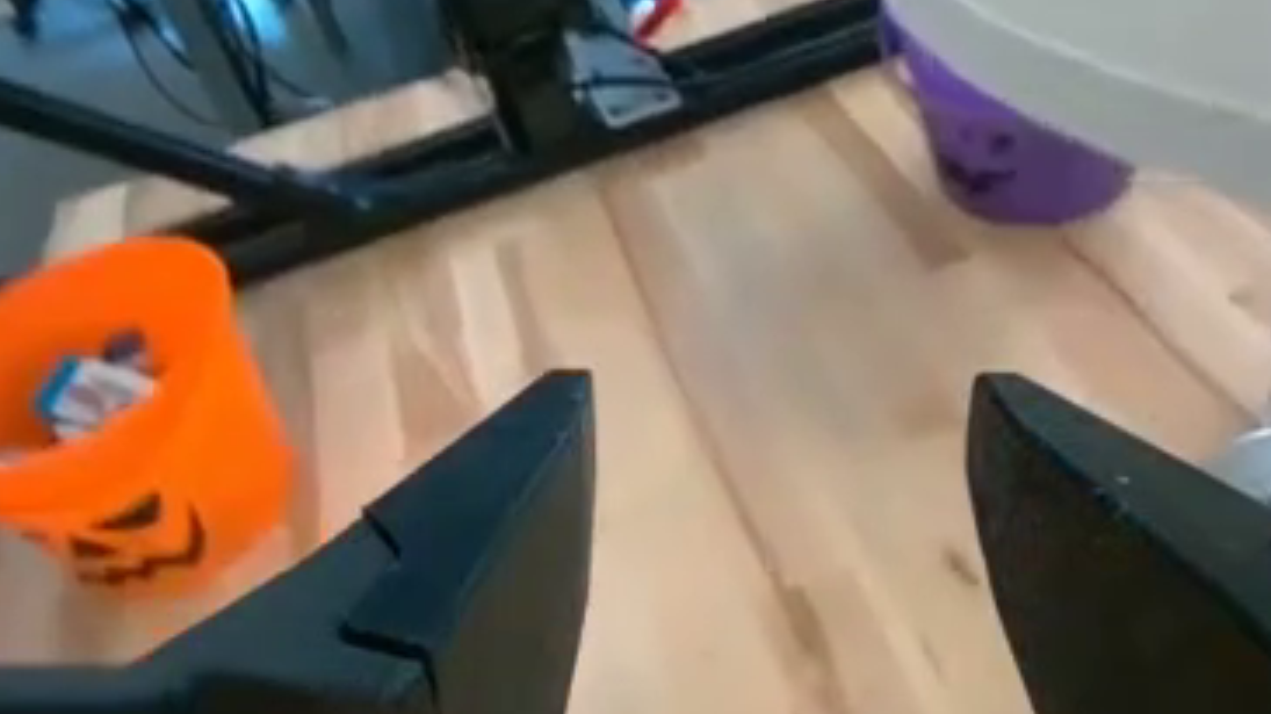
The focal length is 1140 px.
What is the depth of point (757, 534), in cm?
48.7
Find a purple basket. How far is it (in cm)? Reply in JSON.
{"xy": [1025, 175], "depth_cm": 57.4}
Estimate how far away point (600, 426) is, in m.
0.56
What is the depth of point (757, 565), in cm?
47.6
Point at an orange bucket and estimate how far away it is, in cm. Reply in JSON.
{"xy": [147, 496], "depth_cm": 48.4}
